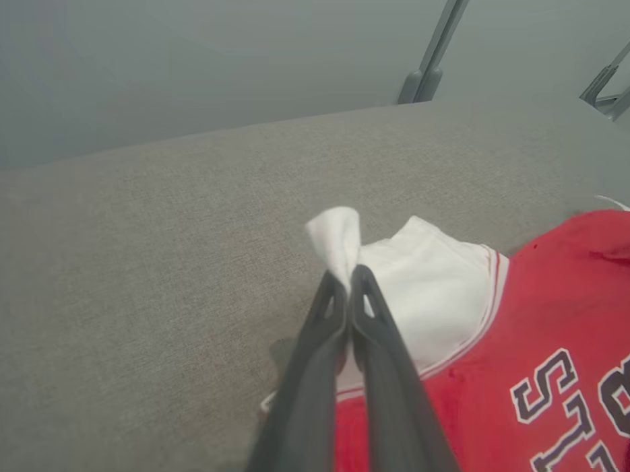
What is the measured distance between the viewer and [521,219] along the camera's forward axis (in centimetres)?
31.6

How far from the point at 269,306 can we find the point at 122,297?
3.18 inches

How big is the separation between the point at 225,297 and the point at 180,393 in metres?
0.057

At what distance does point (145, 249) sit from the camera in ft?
0.714

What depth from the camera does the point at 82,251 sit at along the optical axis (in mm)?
210

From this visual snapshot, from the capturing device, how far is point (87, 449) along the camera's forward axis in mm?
149

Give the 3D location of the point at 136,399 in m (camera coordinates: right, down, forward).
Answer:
(-0.086, 0.079, 0.164)

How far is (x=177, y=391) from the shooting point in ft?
0.556

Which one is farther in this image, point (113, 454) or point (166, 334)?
point (166, 334)

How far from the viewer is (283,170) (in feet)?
0.951

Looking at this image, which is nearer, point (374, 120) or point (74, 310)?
point (74, 310)

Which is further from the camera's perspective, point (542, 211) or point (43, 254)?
point (542, 211)

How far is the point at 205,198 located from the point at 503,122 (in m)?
0.390

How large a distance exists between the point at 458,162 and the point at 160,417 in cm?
34.9

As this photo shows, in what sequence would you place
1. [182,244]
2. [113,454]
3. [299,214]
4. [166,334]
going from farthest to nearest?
[299,214]
[182,244]
[166,334]
[113,454]

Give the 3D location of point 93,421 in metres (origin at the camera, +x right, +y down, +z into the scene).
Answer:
(-0.101, 0.085, 0.156)

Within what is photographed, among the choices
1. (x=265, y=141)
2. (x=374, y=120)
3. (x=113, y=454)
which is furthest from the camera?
(x=374, y=120)

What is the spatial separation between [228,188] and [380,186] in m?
0.131

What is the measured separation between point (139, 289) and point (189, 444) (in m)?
0.090

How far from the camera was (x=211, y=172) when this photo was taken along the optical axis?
0.273 metres

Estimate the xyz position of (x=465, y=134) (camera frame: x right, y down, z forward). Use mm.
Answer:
(193, -131, 409)

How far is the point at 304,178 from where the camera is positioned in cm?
28.8

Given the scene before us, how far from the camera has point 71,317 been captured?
0.184m
